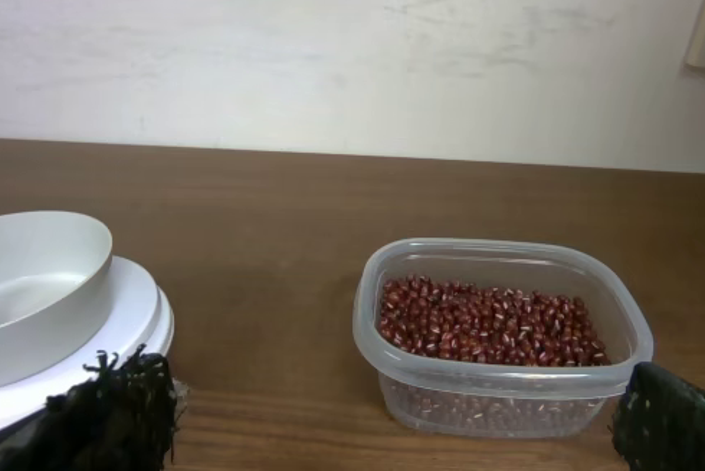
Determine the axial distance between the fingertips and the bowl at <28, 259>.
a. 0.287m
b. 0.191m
b
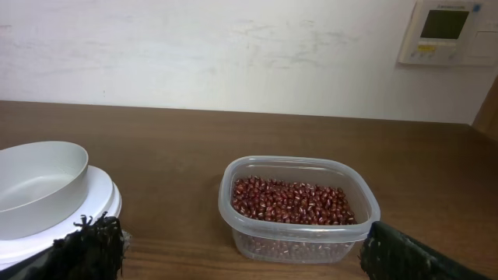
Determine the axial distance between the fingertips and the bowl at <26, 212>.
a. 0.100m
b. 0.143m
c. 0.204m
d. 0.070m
a
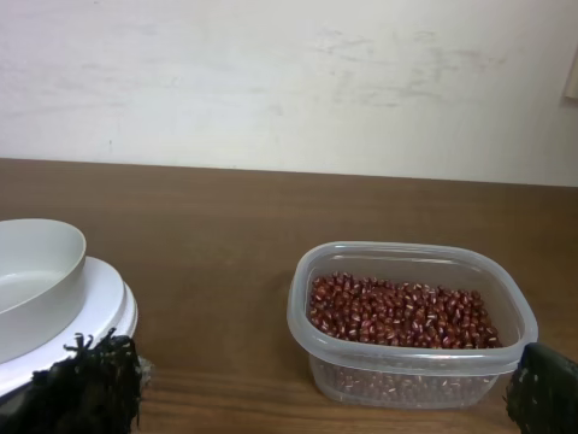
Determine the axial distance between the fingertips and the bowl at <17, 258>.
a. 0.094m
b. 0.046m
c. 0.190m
c
